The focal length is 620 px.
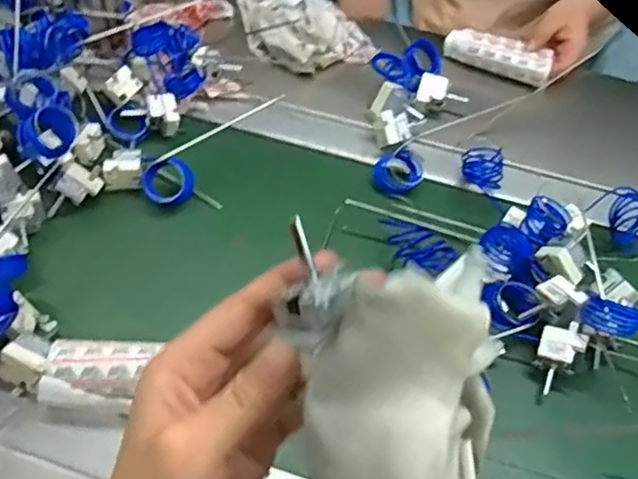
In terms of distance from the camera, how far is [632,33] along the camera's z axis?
2.841 feet

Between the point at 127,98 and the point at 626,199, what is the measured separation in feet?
1.710

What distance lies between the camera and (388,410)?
21.3 cm

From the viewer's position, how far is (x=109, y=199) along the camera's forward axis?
24.45 inches

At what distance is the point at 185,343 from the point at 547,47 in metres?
0.663

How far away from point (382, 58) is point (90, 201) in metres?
0.354

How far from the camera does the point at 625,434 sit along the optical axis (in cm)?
51.2

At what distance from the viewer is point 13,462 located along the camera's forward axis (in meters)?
0.454

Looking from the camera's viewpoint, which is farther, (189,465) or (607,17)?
(607,17)

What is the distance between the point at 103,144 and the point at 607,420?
0.540 meters

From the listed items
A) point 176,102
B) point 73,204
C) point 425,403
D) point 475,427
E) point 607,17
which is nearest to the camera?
point 425,403

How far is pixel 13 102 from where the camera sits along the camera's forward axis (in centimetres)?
59.0

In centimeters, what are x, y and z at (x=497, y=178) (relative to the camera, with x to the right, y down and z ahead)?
(18.8, -6.5, 65.6)

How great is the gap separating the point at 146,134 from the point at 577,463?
52.2cm

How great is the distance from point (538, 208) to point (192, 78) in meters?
0.384

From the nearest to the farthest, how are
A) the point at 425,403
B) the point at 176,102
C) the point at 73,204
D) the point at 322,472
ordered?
the point at 322,472 → the point at 425,403 → the point at 73,204 → the point at 176,102

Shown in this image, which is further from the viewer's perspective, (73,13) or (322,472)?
(73,13)

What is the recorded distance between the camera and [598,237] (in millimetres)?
625

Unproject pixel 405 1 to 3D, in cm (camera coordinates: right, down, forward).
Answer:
(13.6, -37.7, 98.4)

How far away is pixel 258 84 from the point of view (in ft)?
2.395

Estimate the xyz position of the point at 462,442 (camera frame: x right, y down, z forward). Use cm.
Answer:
(5.7, 8.0, 24.6)

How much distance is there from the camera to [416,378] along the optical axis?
22.1 cm

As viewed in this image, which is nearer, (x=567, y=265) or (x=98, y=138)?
(x=567, y=265)
